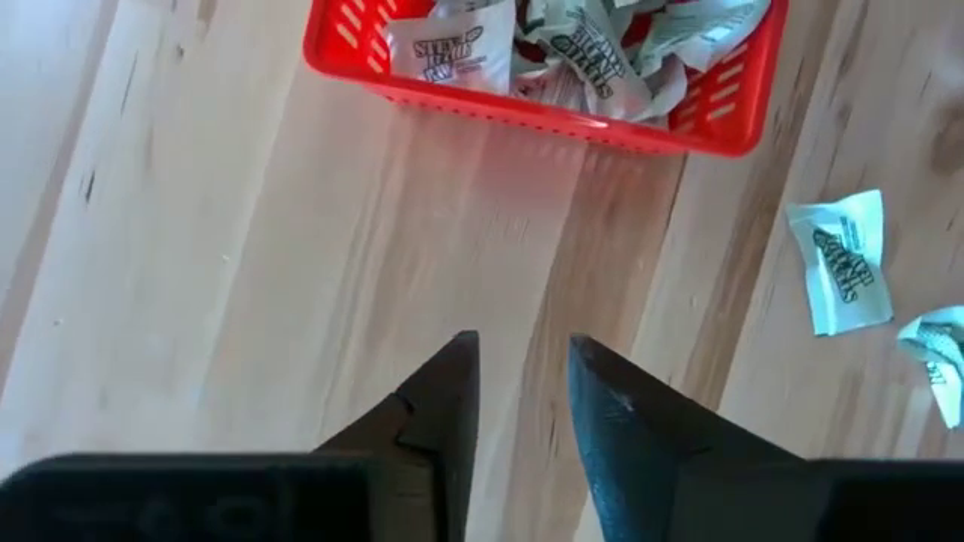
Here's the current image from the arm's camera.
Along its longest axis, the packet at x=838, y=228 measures 5.6 cm.
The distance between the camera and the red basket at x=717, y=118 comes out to 17.6 cm.
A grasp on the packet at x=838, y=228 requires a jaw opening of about 3.4 cm.
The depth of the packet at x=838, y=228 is 21.0 cm.
